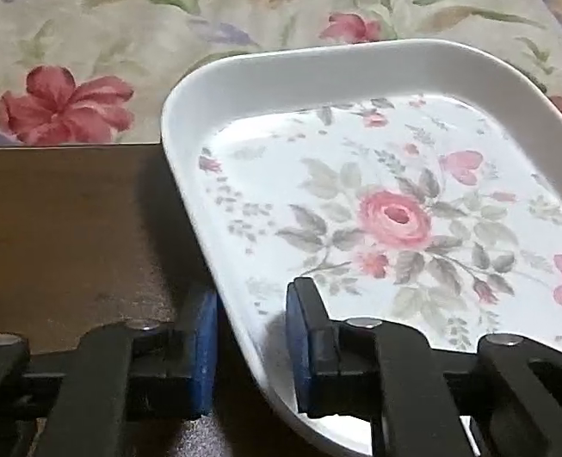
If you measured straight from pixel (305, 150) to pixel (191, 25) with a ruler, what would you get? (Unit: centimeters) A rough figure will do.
54
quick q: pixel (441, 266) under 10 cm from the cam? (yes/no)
no
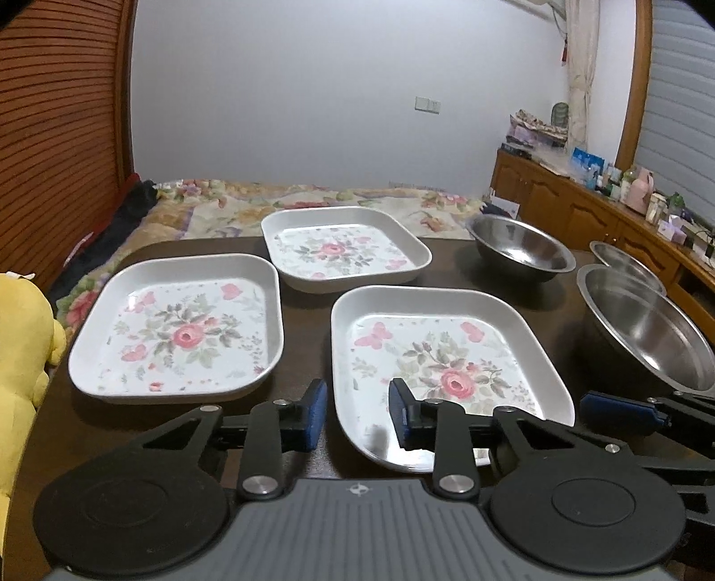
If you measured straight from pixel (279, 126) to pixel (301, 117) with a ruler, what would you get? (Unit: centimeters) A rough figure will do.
14
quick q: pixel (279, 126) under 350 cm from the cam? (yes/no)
yes
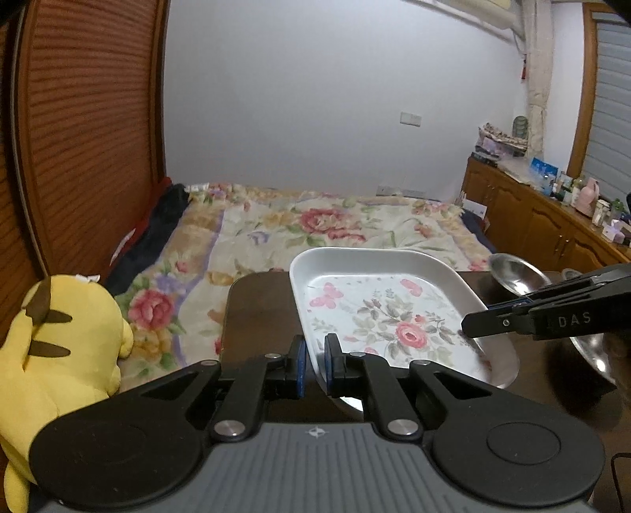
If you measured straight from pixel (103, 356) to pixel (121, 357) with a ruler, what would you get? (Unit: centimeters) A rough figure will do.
8
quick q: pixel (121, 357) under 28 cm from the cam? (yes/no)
no
